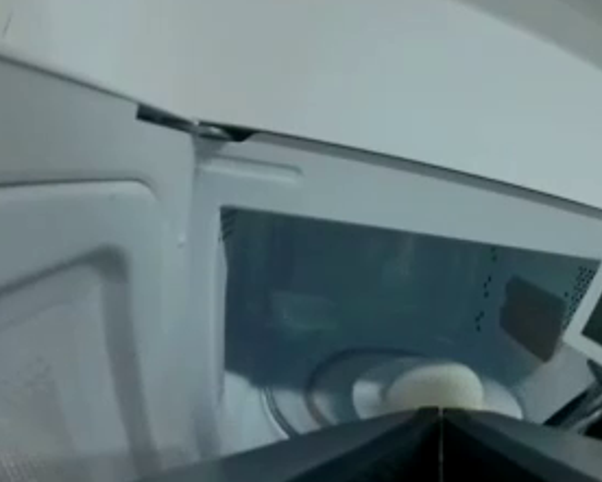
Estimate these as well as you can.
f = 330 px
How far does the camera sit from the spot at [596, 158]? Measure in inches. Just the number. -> 17.0
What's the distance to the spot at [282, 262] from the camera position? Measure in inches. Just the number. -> 16.1
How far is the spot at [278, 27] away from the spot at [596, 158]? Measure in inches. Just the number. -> 23.4
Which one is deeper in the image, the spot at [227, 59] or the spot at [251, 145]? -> spot at [227, 59]
